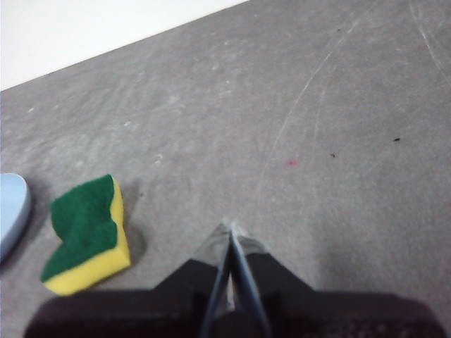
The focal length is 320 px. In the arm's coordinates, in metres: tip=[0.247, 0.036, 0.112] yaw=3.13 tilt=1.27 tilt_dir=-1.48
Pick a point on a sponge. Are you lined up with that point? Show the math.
Sponge: pixel (88, 232)
Where the gripper would land if it went straight down: (279, 333)
Gap right in the image ≈ -0.146 m
Gap up in the image ≈ 0.085 m
Image right, in the arm's axes = (cos(yaw), sin(yaw)) = (cos(3.13), sin(3.13)) = (-1.000, 0.012)
Image up, in the arm's axes = (-sin(yaw), cos(yaw)) = (-0.012, -1.000)
Move = gap right × image right + gap up × image up = -0.146 × (-1.000, 0.012) + 0.085 × (-0.012, -1.000) = (0.145, -0.087) m
Target = tip + move = (0.247, 0.036) + (0.145, -0.087) = (0.392, -0.051) m
Distance to move = √(0.145² + (-0.087)²) = 0.169 m
Lined up (within 0.02 m)? 0.169 ≥ 0.02, so no
